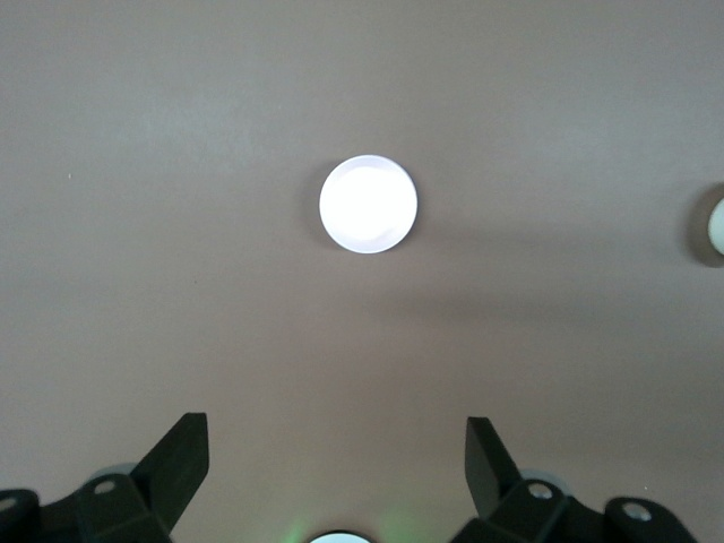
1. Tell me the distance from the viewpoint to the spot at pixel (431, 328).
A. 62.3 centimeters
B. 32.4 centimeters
A.
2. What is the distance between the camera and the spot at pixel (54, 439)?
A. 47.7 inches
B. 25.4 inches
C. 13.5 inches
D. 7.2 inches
B.
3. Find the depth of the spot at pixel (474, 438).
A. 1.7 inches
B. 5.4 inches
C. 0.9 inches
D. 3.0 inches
B.
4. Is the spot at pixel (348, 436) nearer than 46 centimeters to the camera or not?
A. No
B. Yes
A.
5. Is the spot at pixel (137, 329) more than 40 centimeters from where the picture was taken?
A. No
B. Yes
B.
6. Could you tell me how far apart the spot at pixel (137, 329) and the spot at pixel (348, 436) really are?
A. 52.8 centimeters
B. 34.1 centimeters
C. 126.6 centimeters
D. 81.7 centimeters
B.
